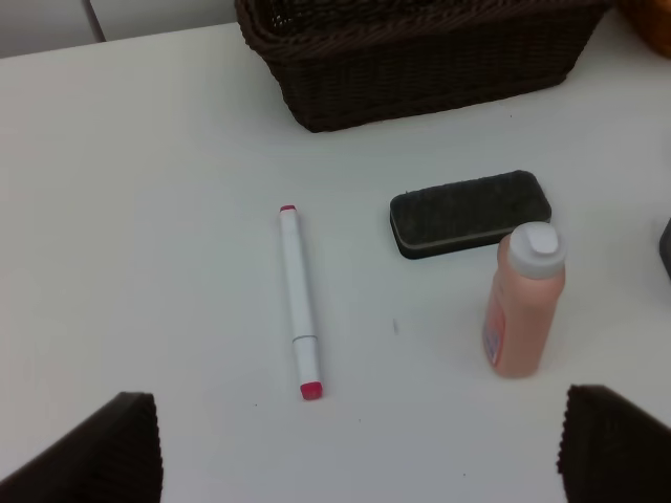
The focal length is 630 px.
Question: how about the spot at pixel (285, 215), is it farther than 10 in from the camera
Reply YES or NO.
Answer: YES.

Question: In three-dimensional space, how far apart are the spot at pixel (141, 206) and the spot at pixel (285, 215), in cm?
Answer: About 12 cm apart.

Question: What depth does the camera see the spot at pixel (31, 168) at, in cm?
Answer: About 53 cm from the camera.

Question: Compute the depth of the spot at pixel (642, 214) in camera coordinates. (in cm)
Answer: It's 46 cm away.

